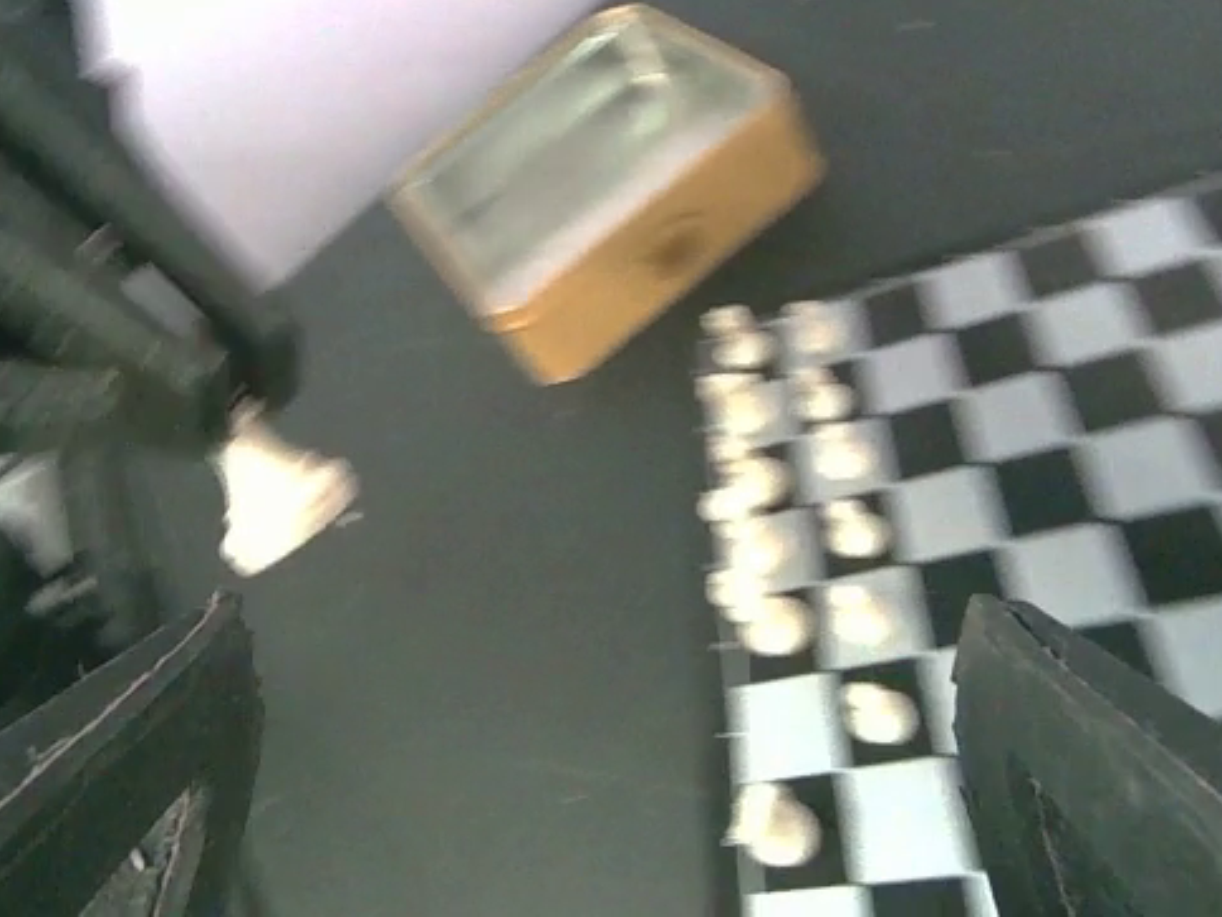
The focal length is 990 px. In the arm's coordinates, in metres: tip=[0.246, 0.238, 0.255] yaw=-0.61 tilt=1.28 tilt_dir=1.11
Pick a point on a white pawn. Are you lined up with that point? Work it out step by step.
White pawn: at (776, 829)
Going straight down, the gripper lands: below the image
Offset right in the image ≈ -0.055 m
Offset up in the image ≈ 0.056 m
Image right, in the arm's axes = (cos(yaw), sin(yaw)) = (cos(-0.61), sin(-0.61)) = (0.820, -0.573)
Image up, in the arm's axes = (-sin(yaw), cos(yaw)) = (0.573, 0.820)
Move = offset right · image right + offset up · image up = -0.055 · (0.820, -0.573) + 0.056 · (0.573, 0.820) = (-0.013, 0.077) m
Target = tip + move = (0.246, 0.238) + (-0.013, 0.077) = (0.233, 0.315) m
Distance to move = √((-0.013)² + 0.077²) = 0.078 m
Lined up (within 0.02 m)? 0.078 ≥ 0.02, so no
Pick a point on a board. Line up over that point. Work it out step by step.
Board: at (1119, 413)
Going straight down, the gripper lands: below the image
Offset right in the image ≈ 0.080 m
Offset up in the image ≈ 0.168 m
Image right, in the arm's axes = (cos(yaw), sin(yaw)) = (cos(-0.61), sin(-0.61)) = (0.820, -0.573)
Image up, in the arm's axes = (-sin(yaw), cos(yaw)) = (0.573, 0.820)
Move = offset right · image right + offset up · image up = 0.080 · (0.820, -0.573) + 0.168 · (0.573, 0.820) = (0.162, 0.092) m
Target = tip + move = (0.246, 0.238) + (0.162, 0.092) = (0.408, 0.330) m
Distance to move = √(0.162² + 0.092²) = 0.186 m
Lined up before moving (within 0.02 m)? 0.186 ≥ 0.02, so no
